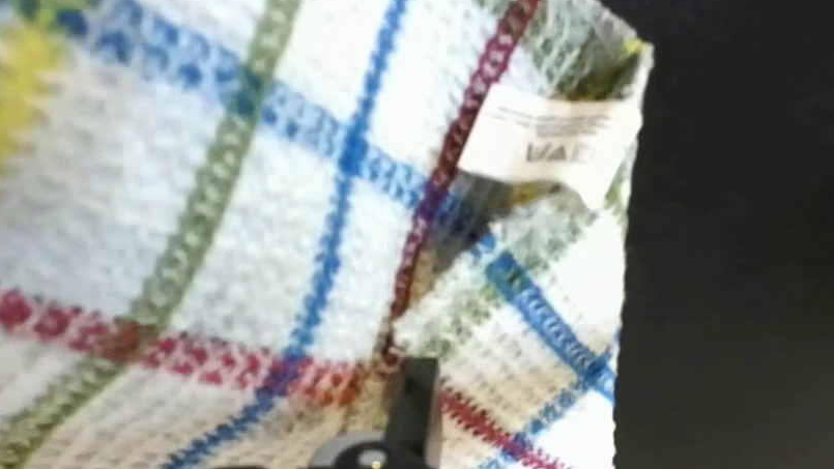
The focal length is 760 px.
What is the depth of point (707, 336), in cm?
25.7
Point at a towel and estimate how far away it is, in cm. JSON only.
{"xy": [170, 226], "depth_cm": 12.5}
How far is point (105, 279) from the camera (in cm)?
12.2
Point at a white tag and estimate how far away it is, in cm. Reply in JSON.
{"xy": [557, 141], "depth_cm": 16.8}
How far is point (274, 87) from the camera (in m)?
0.13
